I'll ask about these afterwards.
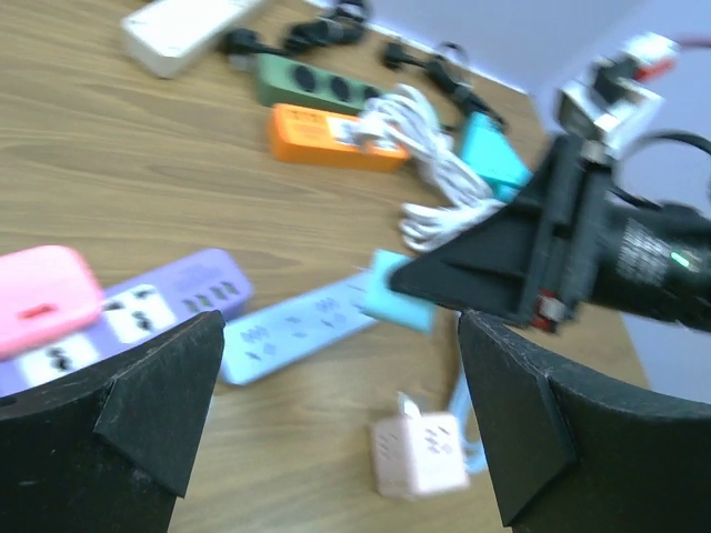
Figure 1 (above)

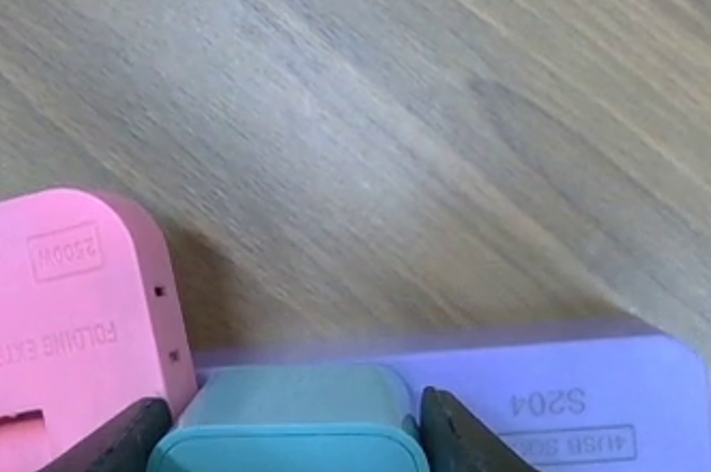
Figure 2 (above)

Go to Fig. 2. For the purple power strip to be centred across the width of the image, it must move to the left.
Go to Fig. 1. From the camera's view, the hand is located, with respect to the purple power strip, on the right.
